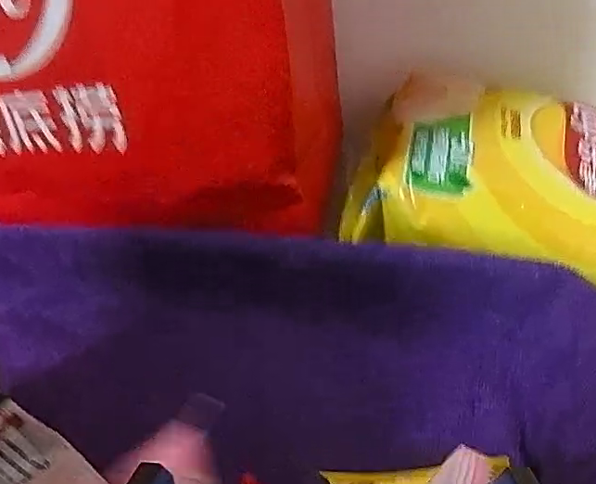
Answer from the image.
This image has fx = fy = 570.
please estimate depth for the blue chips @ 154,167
I can't tell, because I don't see any blue chips.

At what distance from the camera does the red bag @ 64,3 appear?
0.170 metres

